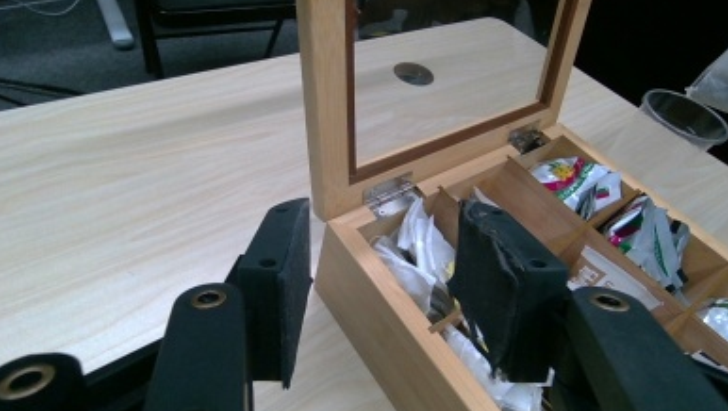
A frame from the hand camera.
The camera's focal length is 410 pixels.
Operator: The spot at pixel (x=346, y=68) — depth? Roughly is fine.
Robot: About 19 centimeters from the camera.
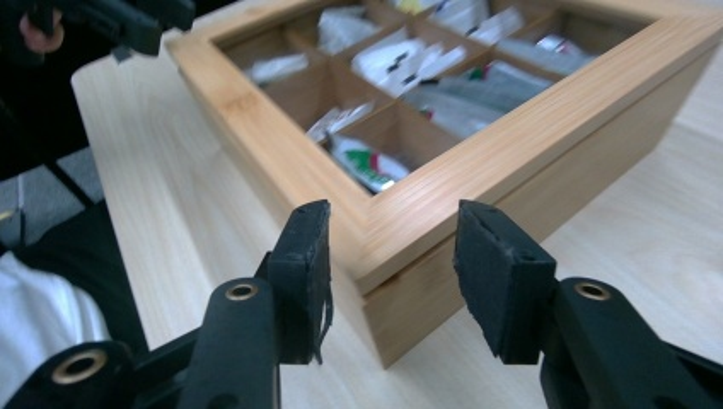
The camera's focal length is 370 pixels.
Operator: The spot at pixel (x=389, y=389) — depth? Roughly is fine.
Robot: About 18 centimeters from the camera.
